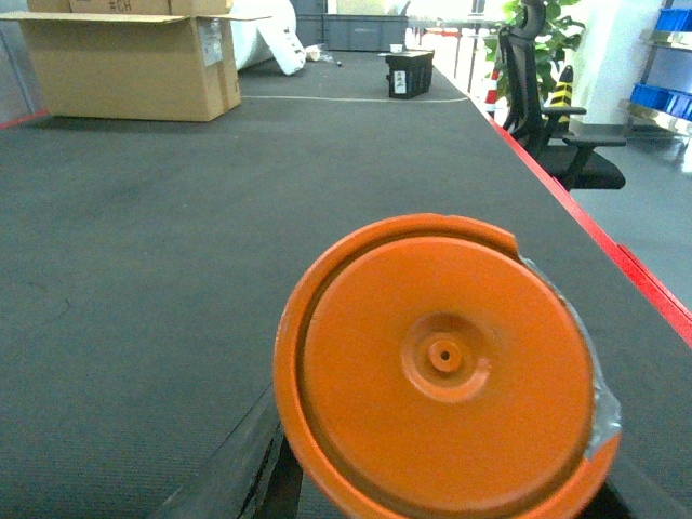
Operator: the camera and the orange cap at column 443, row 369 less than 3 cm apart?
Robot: no
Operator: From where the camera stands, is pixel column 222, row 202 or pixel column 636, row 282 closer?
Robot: pixel column 636, row 282
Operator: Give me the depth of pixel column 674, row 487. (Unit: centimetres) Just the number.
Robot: 31
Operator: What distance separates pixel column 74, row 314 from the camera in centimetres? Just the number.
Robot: 46
